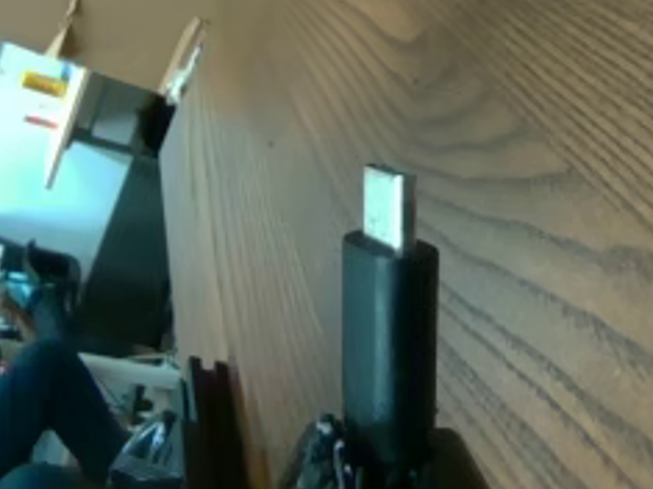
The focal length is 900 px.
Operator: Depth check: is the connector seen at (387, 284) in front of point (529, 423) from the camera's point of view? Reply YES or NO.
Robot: YES
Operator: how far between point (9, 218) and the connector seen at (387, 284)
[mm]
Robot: 4087 millimetres or so.
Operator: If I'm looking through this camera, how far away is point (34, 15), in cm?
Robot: Estimated at 76.8 centimetres.
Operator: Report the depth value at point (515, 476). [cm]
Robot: 22.6 centimetres or so.
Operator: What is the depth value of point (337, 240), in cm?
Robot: Close to 37.9 centimetres.
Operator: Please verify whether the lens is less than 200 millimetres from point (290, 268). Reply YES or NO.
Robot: NO
